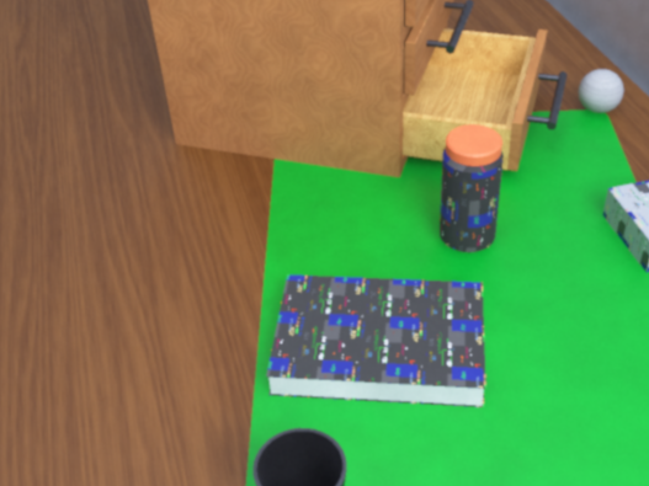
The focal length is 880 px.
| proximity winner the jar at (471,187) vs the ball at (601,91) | the jar |
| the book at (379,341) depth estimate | 85.3 centimetres |
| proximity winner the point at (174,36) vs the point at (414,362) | the point at (414,362) |
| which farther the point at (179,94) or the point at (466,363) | the point at (179,94) |
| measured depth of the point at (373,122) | 104.8 centimetres |
